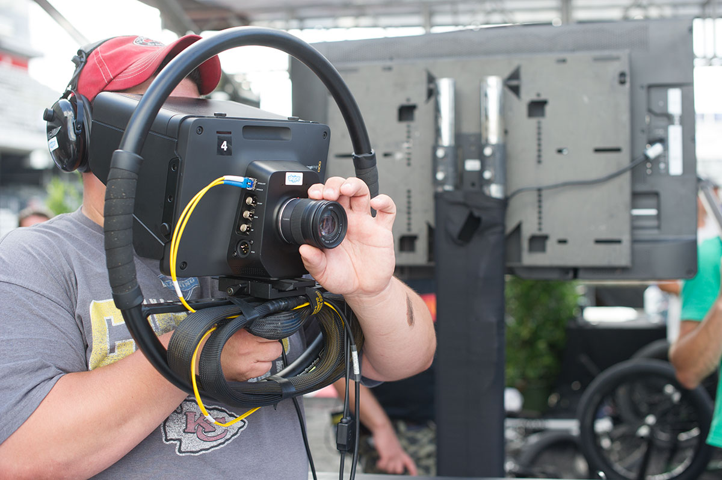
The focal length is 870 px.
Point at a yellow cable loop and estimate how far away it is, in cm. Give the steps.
Pixel: (195, 384)
Edges: (195, 399), (325, 302)
Apparent size = √((325 - 195)² + (399 - 302)²) = 162 px
Physical size ≈ 22.0 cm
Depth = focal length · physical size / apparent size = 870 · 22.0 / 162 = 118.1 cm
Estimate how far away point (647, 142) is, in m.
2.025
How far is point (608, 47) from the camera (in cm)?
206.0
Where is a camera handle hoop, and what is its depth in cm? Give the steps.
Pixel: (133, 165)
Edges: (109, 281), (295, 38)
Apparent size = √((295 - 109)² + (281 - 38)²) = 306 px
Physical size ≈ 39.3 cm
Depth = focal length · physical size / apparent size = 870 · 39.3 / 306 = 111.7 cm
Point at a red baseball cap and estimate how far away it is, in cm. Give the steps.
Pixel: (137, 65)
Edges: (82, 69), (218, 59)
Apparent size = √((218 - 82)² + (69 - 59)²) = 136 px
Physical size ≈ 23.1 cm
Depth = focal length · physical size / apparent size = 870 · 23.1 / 136 = 147.8 cm
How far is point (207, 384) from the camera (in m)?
1.193
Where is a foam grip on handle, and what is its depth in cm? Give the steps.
Pixel: (122, 227)
Edges: (120, 150), (122, 307)
Apparent size = √((122 - 120)² + (307 - 150)²) = 157 px
Physical size ≈ 19.9 cm
Depth = focal length · physical size / apparent size = 870 · 19.9 / 157 = 110.3 cm
